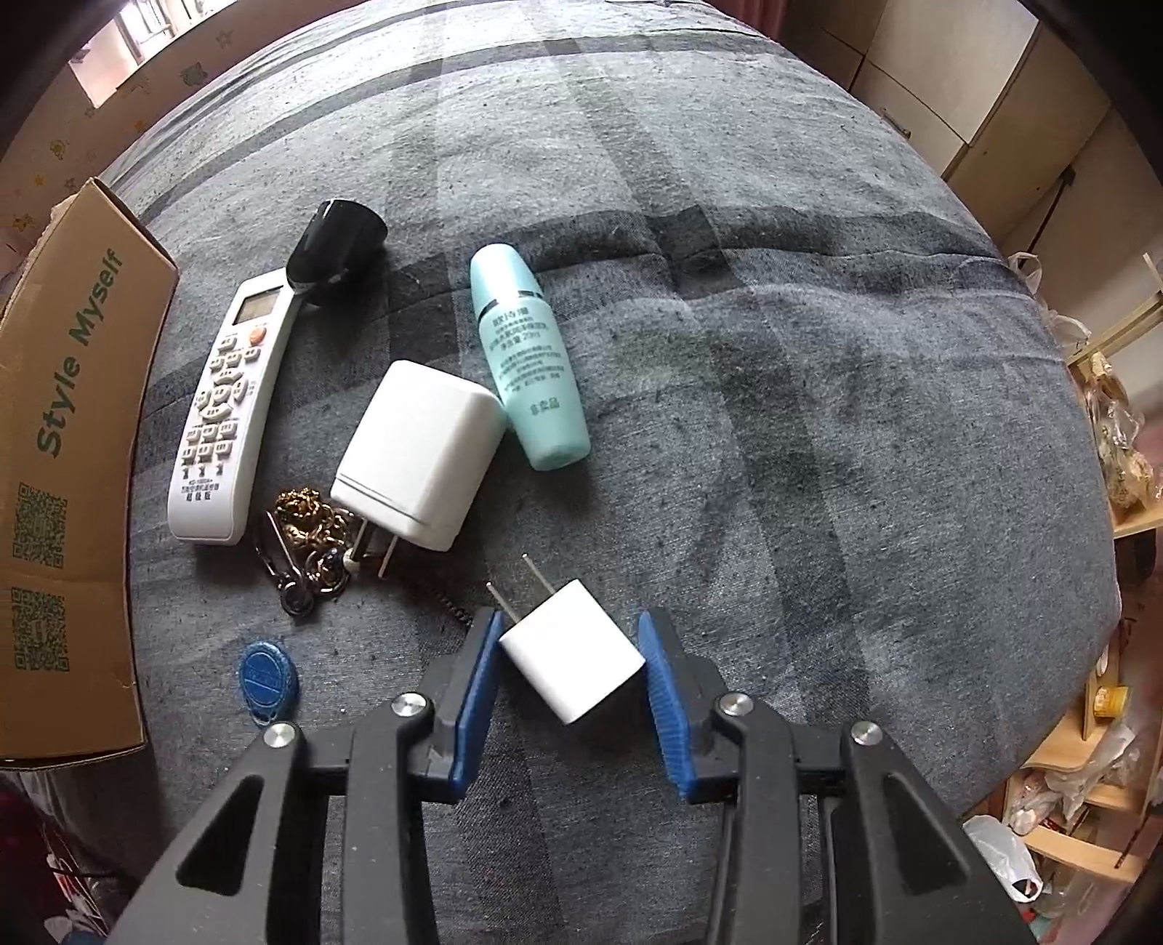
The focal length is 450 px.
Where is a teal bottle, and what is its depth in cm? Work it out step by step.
Location: (518, 329)
Edge pixels: (490, 367), (563, 343)
Apparent size = √((563 - 490)² + (367 - 343)²) = 77 px
Actual size ≈ 2.4 cm
Depth = focal length · actual size / apparent size = 450 · 2.4 / 77 = 14.0 cm
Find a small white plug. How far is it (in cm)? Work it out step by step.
Location: (567, 648)
Edge pixels: (516, 665), (596, 600)
Apparent size = √((596 - 516)² + (665 - 600)²) = 103 px
Actual size ≈ 2.7 cm
Depth = focal length · actual size / apparent size = 450 · 2.7 / 103 = 11.8 cm
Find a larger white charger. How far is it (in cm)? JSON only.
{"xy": [429, 431], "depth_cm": 12.4}
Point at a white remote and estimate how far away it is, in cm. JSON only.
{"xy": [211, 480], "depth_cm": 13.0}
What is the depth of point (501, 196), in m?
0.17
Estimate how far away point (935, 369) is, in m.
0.14
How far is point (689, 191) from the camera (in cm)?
16.6
